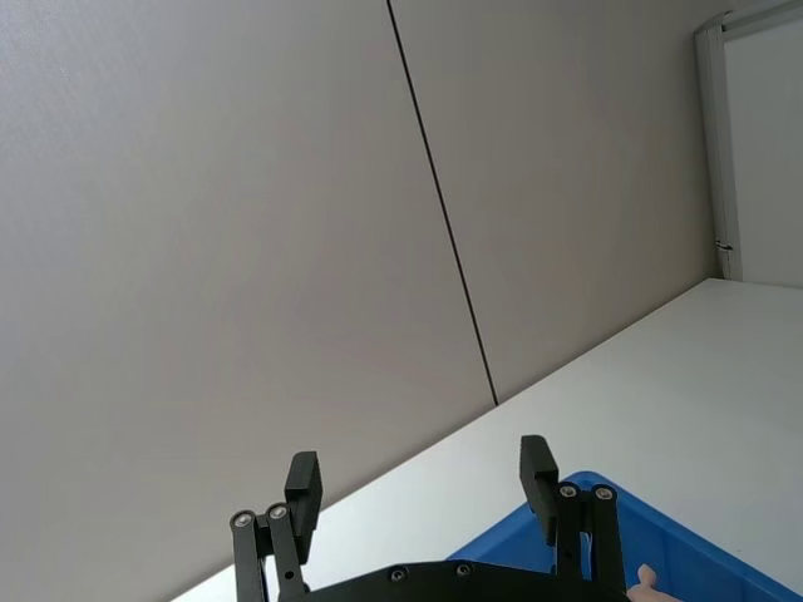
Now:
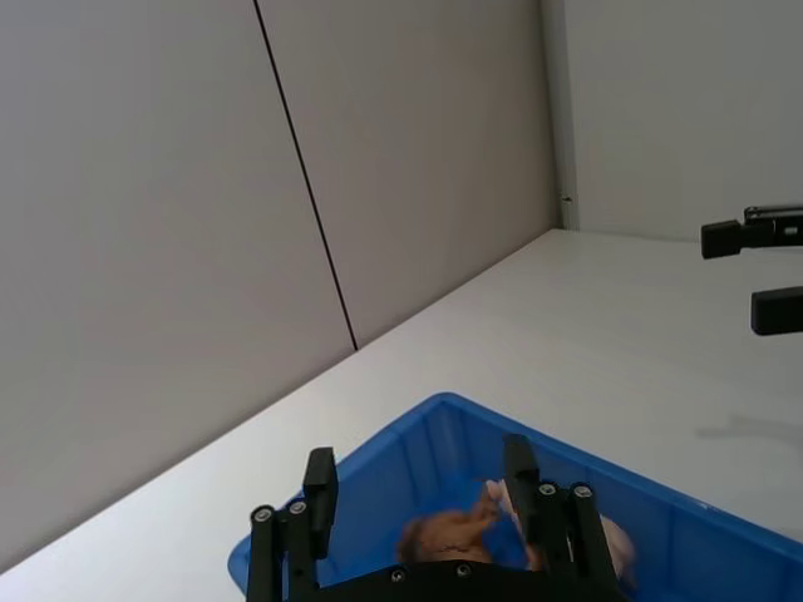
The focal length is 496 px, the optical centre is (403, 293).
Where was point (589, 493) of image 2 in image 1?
on the gripper
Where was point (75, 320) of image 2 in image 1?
[261, 373]
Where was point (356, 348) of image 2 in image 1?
[496, 402]
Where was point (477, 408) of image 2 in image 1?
[621, 493]
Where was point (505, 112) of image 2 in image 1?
[655, 162]
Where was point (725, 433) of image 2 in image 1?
out of view
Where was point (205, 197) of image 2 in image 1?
[365, 266]
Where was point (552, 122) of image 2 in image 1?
[710, 167]
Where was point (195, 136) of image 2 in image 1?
[359, 214]
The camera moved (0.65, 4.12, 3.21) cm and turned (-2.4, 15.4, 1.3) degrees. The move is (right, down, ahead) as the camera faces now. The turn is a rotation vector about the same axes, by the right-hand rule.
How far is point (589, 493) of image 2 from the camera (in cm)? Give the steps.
In image 1: it moves with the camera, so can't triangulate
Depth by eye: about 15.4 cm
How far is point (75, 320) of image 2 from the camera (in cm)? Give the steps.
In image 1: (261, 373)
Lens distortion: small
Without the rotation = (261, 373) rotated by (2.4, -15.4, -1.3) degrees = (104, 366)
Disparity in y = 366 - 320 = 46 px
Pixels from centre = 366 - 293 = 73 px
Depth = (focal length * move down - pixels from centre * move ahead) / disparity = (496 * 4.12 - 73 * 3.21) / 46 = (2043.52 - 234.33) / 46 = 1809.19 / 46 = 39.3 cm
